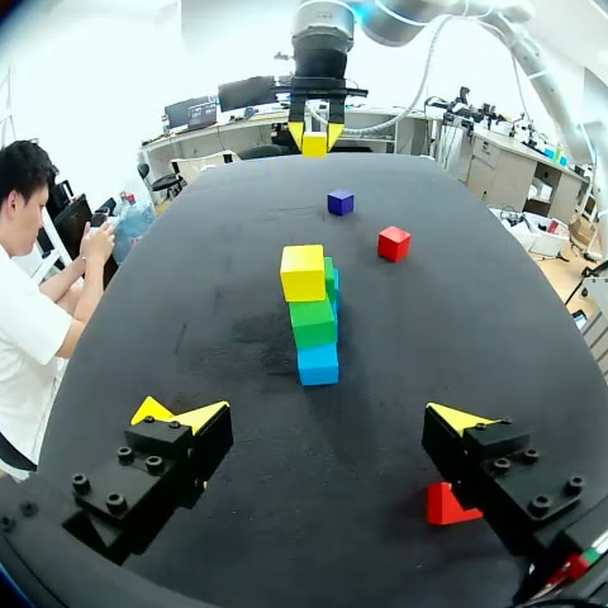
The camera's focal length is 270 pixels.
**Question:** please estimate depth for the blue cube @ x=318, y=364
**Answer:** 201 millimetres

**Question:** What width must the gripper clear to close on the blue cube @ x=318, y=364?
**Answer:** 30 millimetres

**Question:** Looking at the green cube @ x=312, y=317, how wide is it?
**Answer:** 30 millimetres

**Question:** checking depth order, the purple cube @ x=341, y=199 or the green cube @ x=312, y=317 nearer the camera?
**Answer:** the green cube

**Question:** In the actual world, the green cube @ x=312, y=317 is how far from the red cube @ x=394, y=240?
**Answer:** 172 millimetres

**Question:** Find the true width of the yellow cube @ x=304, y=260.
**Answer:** 31 millimetres

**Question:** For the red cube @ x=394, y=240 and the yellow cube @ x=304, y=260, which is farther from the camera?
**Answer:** the red cube

